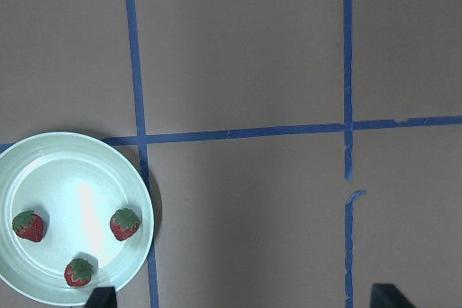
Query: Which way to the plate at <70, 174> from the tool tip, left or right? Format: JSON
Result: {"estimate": "left"}
